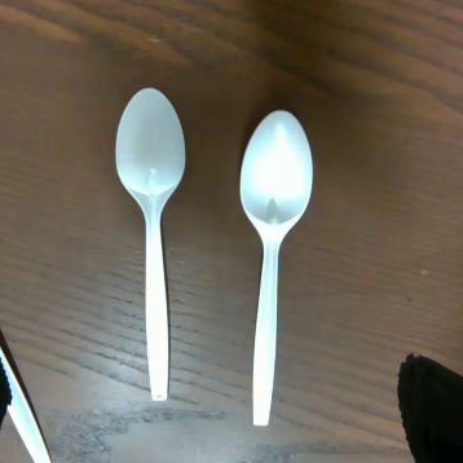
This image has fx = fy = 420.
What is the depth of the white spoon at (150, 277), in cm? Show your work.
Real size ≈ 16.5 cm
Endpoints: (150, 88), (150, 388)
Size in pixels = 388 − 88 = 300 px
Distance from the camera = focal length × real size ÷ size in pixels = 420 × 16.5 ÷ 300 = 23.1 cm
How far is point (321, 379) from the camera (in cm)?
23.3
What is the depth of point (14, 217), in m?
0.232
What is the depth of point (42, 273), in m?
0.232
